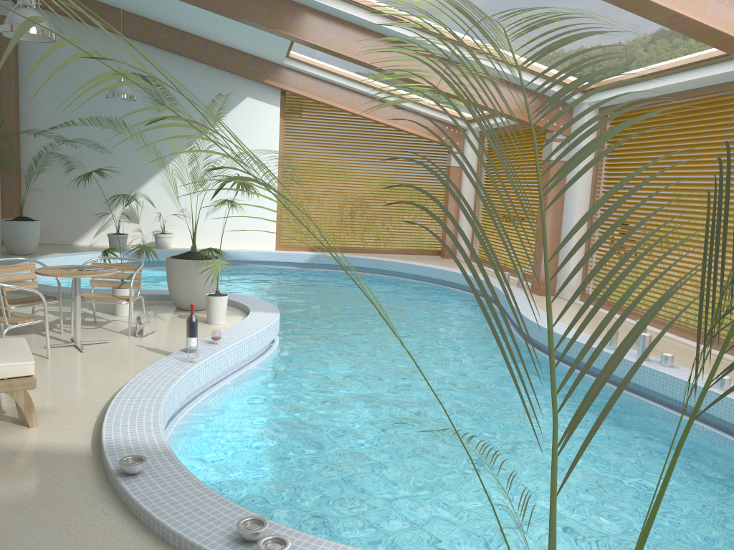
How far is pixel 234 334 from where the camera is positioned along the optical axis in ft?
21.1

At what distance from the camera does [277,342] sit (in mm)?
7482

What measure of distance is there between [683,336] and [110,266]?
264 inches

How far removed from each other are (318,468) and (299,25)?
6865 mm

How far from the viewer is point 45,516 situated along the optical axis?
3.02 meters

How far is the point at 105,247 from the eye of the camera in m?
13.8

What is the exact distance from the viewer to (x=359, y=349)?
24.2 ft

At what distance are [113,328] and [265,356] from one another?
1.62 m

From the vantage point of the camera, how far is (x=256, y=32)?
1159 centimetres

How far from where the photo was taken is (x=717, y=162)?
764 centimetres

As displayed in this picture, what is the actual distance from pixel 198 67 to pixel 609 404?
46.7ft

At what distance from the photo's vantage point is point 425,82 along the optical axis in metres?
9.54

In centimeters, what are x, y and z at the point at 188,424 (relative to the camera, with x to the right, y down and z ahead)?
(-138, 115, 490)

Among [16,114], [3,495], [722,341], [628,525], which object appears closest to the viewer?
[3,495]

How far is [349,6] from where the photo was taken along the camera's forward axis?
346 inches

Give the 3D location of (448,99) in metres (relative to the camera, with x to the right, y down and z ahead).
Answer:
(0.16, -0.34, 1.23)

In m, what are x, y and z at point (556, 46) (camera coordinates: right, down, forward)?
(0.42, -0.50, 1.40)

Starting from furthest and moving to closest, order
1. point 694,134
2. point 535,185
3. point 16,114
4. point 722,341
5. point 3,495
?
point 16,114
point 535,185
point 694,134
point 722,341
point 3,495

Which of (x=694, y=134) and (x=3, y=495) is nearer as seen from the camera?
(x=3, y=495)

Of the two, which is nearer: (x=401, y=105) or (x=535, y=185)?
(x=535, y=185)

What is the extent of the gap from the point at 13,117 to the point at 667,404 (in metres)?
13.1

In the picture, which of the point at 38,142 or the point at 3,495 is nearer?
the point at 3,495

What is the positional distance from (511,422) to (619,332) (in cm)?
326
